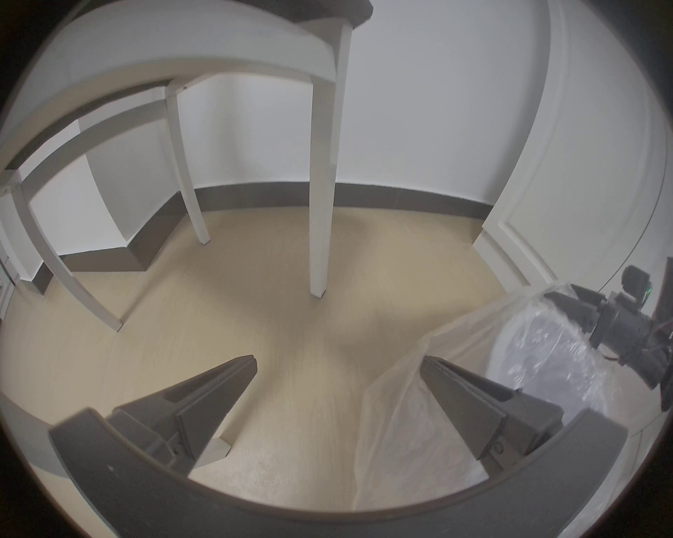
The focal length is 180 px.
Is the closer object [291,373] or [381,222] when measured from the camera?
[291,373]

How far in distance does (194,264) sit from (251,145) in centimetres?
37.8

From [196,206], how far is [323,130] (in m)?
0.398

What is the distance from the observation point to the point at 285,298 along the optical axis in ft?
1.207

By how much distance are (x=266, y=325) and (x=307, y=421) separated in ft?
0.602

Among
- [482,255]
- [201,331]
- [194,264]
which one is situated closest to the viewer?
[201,331]

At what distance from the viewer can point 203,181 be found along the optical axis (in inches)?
18.98

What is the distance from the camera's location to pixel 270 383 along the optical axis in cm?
25.5

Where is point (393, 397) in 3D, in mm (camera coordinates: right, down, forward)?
(92, 204, 242)

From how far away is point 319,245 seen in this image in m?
0.279

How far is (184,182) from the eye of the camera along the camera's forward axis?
311 millimetres

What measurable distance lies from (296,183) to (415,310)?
514 millimetres

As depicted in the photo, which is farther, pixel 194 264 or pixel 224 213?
pixel 224 213

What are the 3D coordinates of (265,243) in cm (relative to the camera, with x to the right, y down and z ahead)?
(-19.4, -7.0, 47.3)

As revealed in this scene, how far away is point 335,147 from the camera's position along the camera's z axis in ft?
0.590

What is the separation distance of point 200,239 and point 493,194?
118.6 cm

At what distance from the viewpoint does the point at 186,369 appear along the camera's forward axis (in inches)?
9.38

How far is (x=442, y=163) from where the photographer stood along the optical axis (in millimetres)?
544

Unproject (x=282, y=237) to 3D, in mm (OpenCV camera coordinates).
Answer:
(-152, -89, 497)

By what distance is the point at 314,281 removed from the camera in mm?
347

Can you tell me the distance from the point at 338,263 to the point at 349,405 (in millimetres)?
312

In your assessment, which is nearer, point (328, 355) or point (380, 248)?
point (328, 355)

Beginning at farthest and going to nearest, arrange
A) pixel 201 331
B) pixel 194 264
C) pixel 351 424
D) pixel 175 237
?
pixel 175 237 → pixel 194 264 → pixel 201 331 → pixel 351 424
